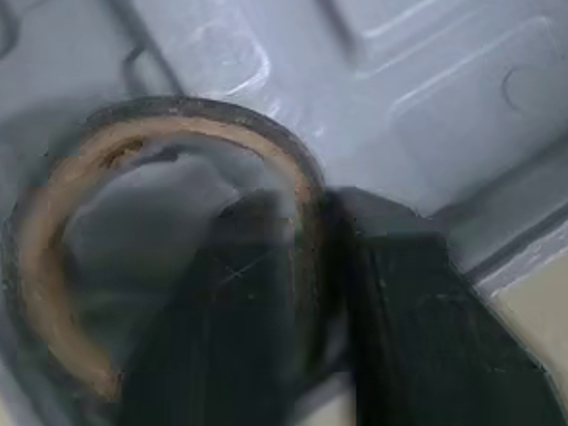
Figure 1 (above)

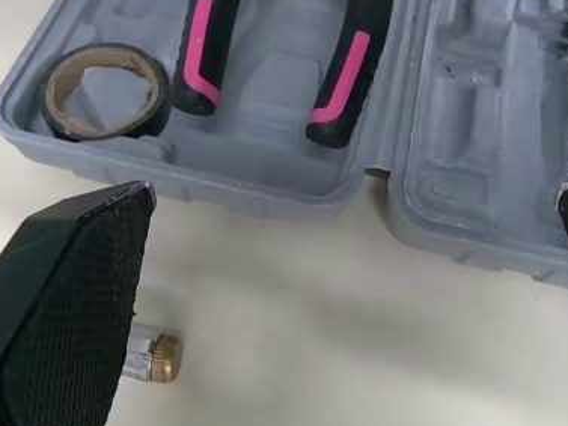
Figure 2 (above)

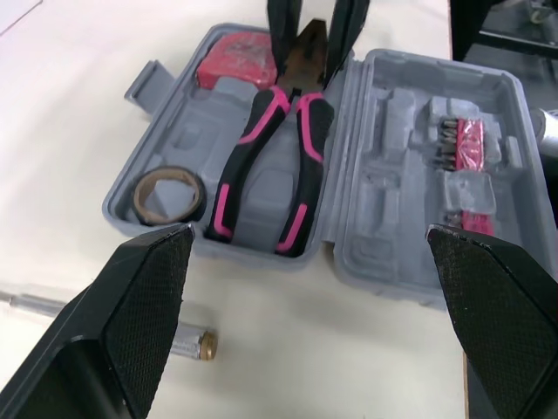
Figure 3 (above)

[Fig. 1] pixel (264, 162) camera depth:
4.3 inches
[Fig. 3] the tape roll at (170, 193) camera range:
7.9 inches
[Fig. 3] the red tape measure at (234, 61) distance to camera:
10.1 inches
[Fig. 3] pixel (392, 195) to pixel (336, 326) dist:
3.5 inches
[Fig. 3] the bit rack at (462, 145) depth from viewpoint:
8.8 inches
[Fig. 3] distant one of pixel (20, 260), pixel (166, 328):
pixel (20, 260)
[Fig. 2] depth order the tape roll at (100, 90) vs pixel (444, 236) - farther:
the tape roll at (100, 90)
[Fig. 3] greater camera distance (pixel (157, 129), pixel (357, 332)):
pixel (157, 129)
